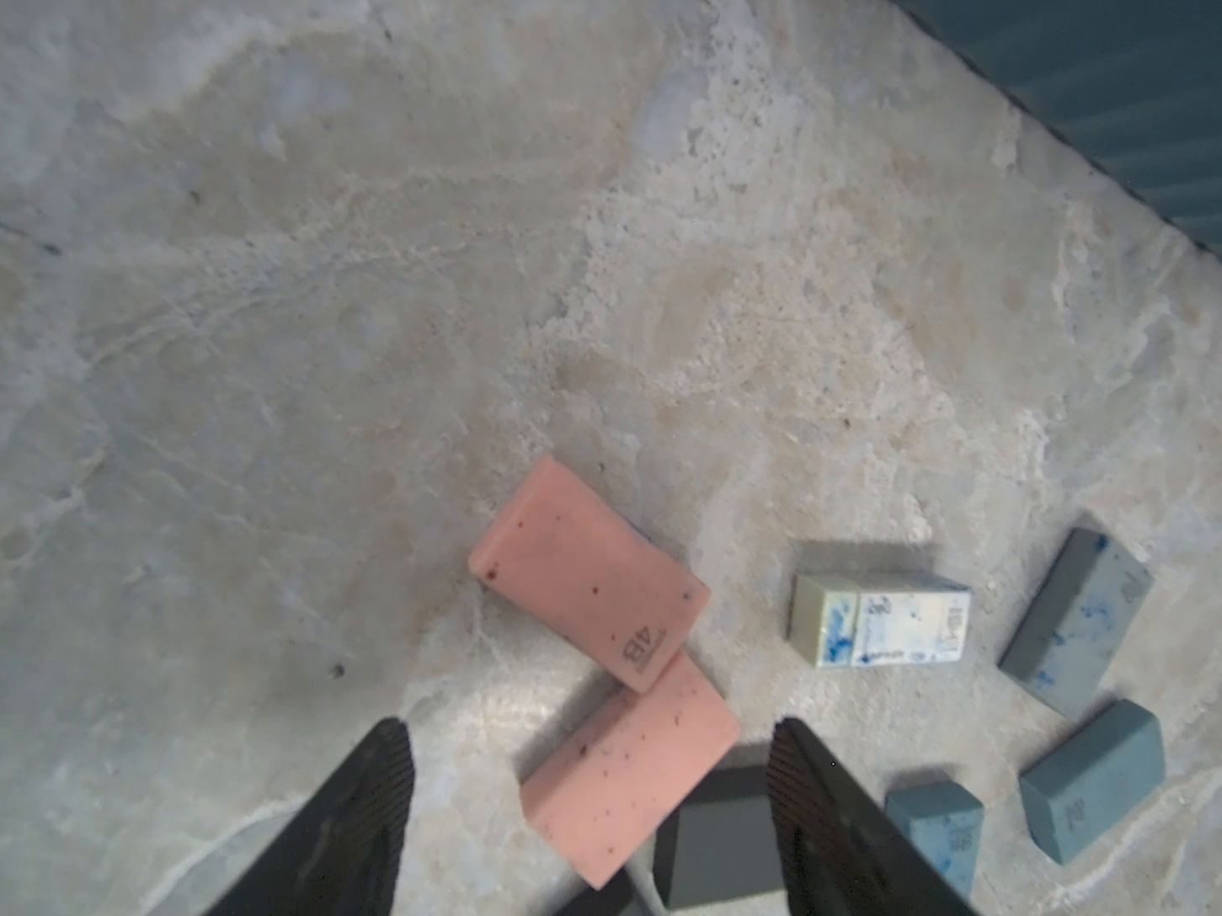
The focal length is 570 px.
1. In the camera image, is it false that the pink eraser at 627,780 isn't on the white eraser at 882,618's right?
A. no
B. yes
A
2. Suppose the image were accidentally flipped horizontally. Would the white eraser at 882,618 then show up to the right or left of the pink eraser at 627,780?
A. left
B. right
A
